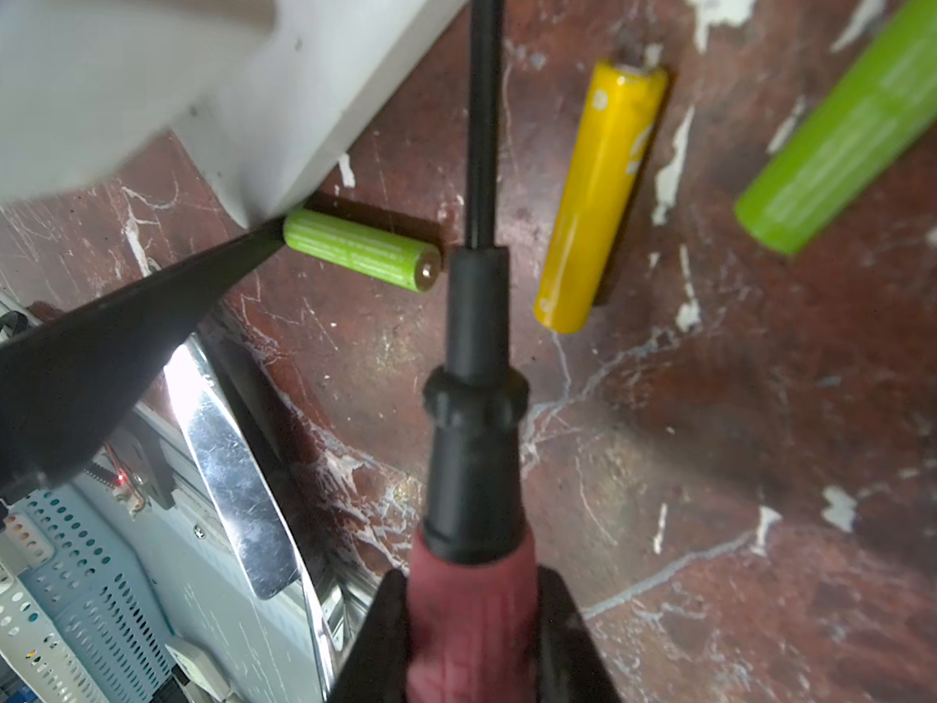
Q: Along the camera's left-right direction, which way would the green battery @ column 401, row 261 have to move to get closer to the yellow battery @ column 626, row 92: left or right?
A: right
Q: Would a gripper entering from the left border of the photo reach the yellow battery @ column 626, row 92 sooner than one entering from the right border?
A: no
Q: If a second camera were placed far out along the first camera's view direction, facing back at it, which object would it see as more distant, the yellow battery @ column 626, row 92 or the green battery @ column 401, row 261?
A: the yellow battery
